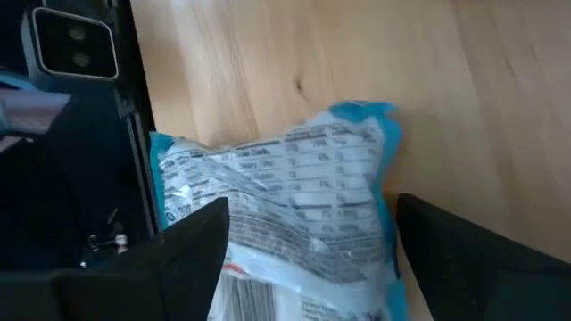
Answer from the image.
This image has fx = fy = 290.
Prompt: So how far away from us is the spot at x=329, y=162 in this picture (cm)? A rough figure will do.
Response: The depth is 9 centimeters.

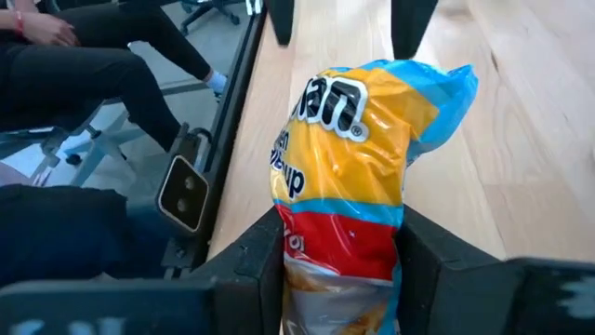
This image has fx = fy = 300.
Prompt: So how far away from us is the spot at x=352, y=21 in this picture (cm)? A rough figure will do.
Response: The depth is 36 centimeters.

